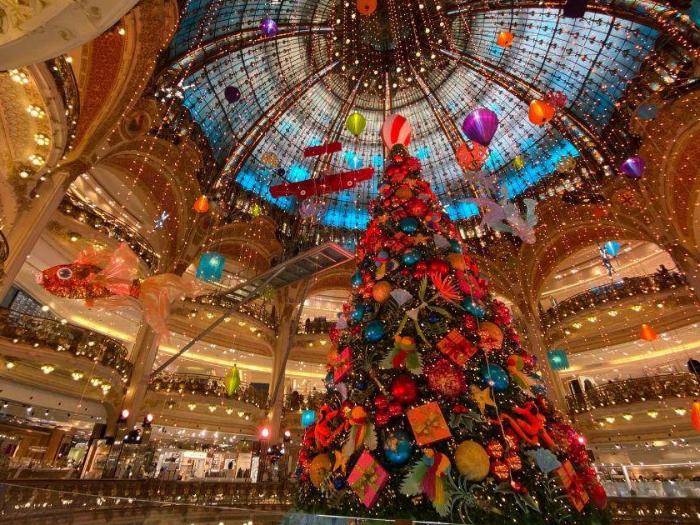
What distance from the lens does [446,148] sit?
1812cm

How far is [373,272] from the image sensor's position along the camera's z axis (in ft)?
16.6

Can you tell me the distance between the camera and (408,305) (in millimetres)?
4398

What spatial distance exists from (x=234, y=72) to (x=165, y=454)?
1911 centimetres

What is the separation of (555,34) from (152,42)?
1418cm

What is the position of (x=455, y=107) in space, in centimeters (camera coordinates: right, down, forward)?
(487, -724, 1721)

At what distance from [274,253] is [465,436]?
16.8 metres

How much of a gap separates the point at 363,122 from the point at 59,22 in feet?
28.0

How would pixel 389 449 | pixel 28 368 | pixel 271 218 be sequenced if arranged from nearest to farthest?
pixel 389 449 → pixel 28 368 → pixel 271 218

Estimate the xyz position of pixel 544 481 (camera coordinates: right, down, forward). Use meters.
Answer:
(1.77, 2.00, 3.35)

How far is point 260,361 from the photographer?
21.3 metres

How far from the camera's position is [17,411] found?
13.2 metres

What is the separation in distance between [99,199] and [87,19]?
1549 centimetres

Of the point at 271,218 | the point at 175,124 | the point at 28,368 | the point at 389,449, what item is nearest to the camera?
the point at 389,449

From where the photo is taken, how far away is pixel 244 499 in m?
12.0

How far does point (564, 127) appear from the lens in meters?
15.8

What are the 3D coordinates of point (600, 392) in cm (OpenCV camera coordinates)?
(1106, 582, 1650)

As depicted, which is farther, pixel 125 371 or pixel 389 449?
pixel 125 371

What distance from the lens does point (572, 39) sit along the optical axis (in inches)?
558

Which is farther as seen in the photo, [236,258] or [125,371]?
[236,258]

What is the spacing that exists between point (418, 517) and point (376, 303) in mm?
2314

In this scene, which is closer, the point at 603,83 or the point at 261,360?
the point at 603,83

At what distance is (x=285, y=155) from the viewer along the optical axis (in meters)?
18.1
